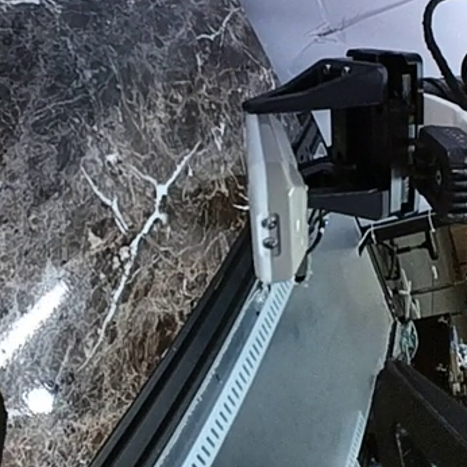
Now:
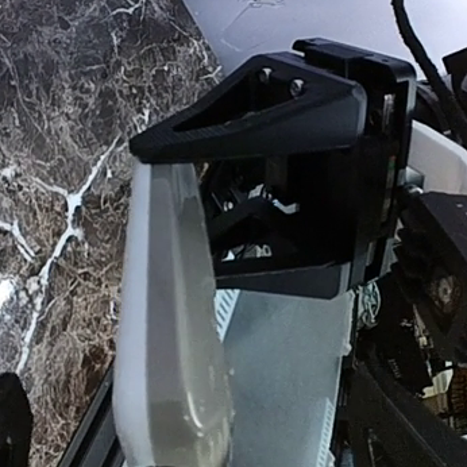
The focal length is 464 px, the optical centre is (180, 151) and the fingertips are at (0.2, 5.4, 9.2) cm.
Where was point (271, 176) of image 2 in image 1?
[336, 146]
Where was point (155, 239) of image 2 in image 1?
[266, 148]
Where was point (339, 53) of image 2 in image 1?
[373, 52]
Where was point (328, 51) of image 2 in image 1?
[367, 52]
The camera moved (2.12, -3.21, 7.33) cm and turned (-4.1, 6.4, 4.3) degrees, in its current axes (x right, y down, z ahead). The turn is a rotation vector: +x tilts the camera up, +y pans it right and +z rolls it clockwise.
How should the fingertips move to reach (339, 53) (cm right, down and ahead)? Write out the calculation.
In image 1: (373, 52)
Lens distortion: too large to triangulate
Estimated depth ≈ 17.3 cm
Right of the camera ≈ 6.3 cm
Down from the camera ≈ -3.9 cm
From the fingertips = (right, down, depth) - fingertips = (6.3, -3.9, 17.3) - (0.2, 5.4, 9.2) = (6.1, -9.3, 8.1) cm
Between the fingers? no
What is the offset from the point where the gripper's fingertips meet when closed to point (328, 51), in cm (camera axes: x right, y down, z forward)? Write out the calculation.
In image 1: (367, 52)
Lens distortion: too large to triangulate
Estimated depth ≈ 17.7 cm
Right of the camera ≈ 6.0 cm
Down from the camera ≈ -4.0 cm
From the fingertips = (right, down, depth) - fingertips = (6.0, -4.0, 17.7) - (0.2, 5.4, 9.2) = (5.8, -9.4, 8.5) cm
Between the fingers? no
